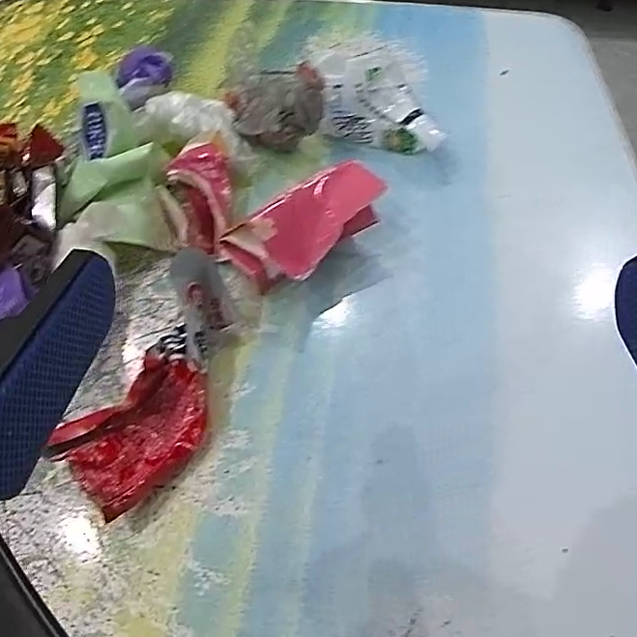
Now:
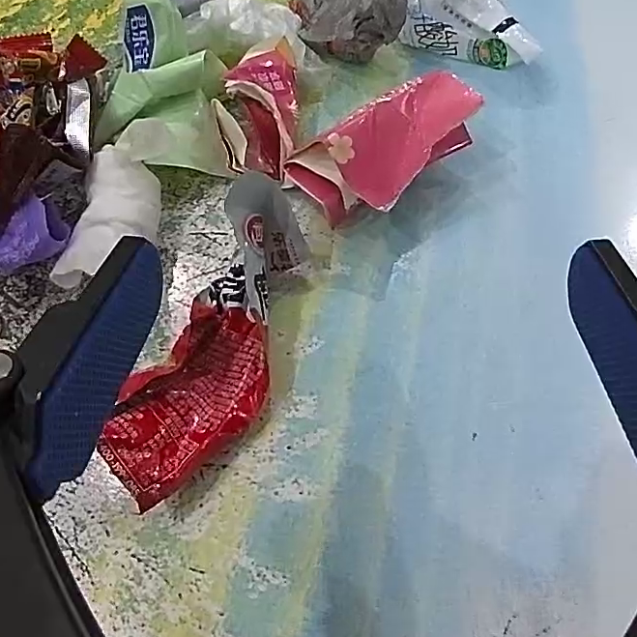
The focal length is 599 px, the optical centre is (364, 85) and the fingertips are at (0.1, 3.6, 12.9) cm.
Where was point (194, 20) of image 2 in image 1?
[141, 114]
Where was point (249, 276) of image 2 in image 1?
[190, 334]
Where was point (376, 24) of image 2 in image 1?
[298, 119]
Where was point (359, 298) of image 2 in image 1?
[283, 351]
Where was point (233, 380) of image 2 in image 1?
[178, 417]
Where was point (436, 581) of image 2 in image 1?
[353, 582]
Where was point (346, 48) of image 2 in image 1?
[273, 139]
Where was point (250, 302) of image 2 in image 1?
[191, 354]
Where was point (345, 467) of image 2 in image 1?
[273, 488]
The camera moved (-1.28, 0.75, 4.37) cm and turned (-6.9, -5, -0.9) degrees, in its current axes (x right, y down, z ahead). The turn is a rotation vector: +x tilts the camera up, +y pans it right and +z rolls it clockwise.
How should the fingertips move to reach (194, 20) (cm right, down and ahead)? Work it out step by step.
Match in image 1: (141, 114)
Lens distortion: too large to triangulate
Depth ≈ 29.8 cm
Right of the camera ≈ -8.7 cm
Down from the camera ≈ -3.3 cm
From the fingertips = (right, down, depth) − fingertips = (-8.7, -3.3, 29.8) − (0.1, 3.6, 12.9) = (-8.8, -6.9, 16.9) cm
Between the fingers? no
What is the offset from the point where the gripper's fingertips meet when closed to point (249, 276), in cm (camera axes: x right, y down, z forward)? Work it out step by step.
Match in image 1: (190, 334)
Lens distortion: too large to triangulate
Depth ≈ 18.9 cm
Right of the camera ≈ -3.8 cm
Down from the camera ≈ 6.3 cm
From the fingertips = (right, down, depth) − fingertips = (-3.8, 6.3, 18.9) − (0.1, 3.6, 12.9) = (-3.9, 2.7, 6.0) cm
Between the fingers? no
